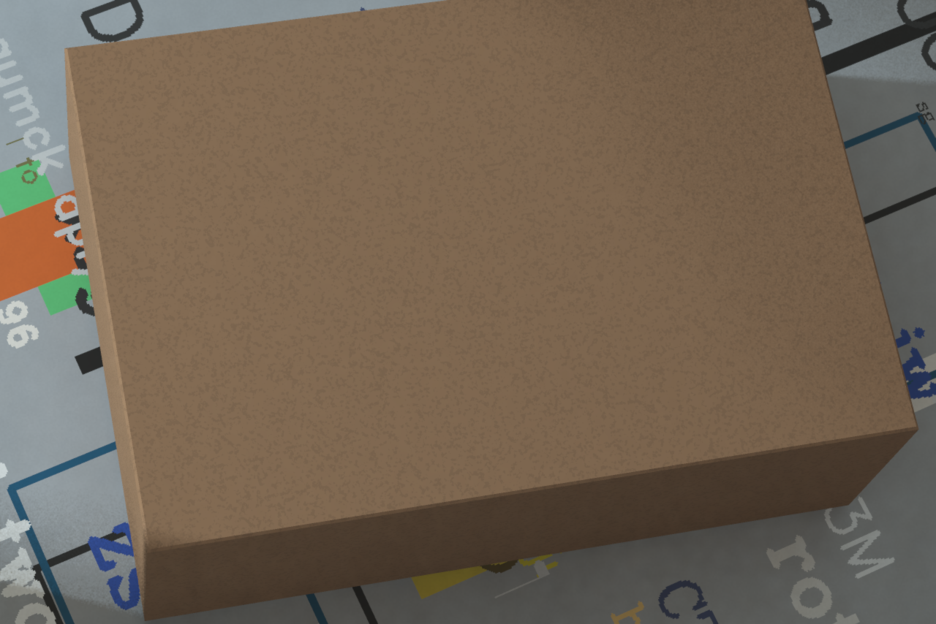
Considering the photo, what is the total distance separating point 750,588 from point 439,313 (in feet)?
0.499

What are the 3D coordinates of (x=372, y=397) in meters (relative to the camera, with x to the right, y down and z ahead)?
(-0.028, 0.025, 0.791)

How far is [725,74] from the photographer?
841 millimetres

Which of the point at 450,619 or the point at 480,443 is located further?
the point at 450,619

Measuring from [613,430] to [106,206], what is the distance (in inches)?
6.49

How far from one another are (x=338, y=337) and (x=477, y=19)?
0.115m

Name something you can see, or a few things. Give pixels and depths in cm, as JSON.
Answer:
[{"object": "box", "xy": [472, 287], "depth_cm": 80.7}]

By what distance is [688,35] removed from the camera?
2.771 feet

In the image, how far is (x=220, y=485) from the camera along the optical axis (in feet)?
2.547

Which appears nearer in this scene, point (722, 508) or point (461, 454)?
point (461, 454)

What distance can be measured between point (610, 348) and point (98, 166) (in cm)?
16.2

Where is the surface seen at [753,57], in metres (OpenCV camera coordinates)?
(0.090, -0.080, 0.845)

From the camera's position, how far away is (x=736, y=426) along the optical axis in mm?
802

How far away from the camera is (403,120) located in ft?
2.699

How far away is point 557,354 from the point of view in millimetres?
803

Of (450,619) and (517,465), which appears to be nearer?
(517,465)

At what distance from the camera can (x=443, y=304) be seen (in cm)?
80.4

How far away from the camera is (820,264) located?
0.823 metres
